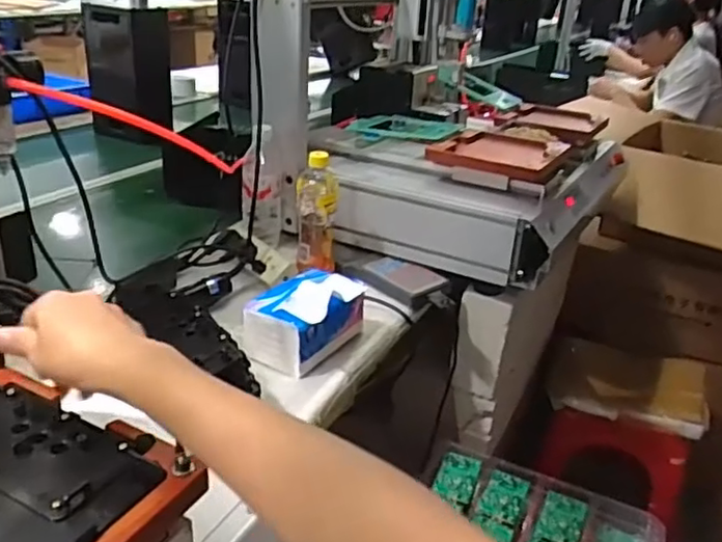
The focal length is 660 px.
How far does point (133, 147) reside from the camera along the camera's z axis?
71.33 inches

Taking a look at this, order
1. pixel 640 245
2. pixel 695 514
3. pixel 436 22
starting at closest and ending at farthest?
1. pixel 436 22
2. pixel 695 514
3. pixel 640 245

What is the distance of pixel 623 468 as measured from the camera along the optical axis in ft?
4.242

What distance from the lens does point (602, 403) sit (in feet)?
4.312

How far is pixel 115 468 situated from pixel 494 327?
77.1cm

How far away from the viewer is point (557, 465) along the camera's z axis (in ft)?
4.685

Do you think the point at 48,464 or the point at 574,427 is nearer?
the point at 48,464

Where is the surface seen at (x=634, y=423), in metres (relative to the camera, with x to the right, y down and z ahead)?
(0.519, 0.289, 1.261)

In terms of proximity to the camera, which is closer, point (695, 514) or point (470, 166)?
point (470, 166)

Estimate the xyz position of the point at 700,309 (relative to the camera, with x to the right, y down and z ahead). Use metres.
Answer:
(0.743, 0.085, 1.453)

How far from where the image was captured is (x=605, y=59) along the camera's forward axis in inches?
104.12

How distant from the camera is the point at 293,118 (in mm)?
1099

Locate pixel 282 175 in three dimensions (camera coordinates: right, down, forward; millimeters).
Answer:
(-133, -162, 1131)

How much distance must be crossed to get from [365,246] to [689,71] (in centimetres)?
136.0

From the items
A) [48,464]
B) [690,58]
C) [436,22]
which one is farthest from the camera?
[690,58]

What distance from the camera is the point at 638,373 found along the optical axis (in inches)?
54.38

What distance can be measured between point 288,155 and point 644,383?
0.871 meters

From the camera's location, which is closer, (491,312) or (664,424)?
(491,312)

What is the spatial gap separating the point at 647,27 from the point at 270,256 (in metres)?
1.634

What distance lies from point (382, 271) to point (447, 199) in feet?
0.524

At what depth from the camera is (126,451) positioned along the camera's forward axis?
1.402 ft

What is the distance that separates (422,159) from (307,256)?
0.845 ft

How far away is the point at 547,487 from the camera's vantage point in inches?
40.10
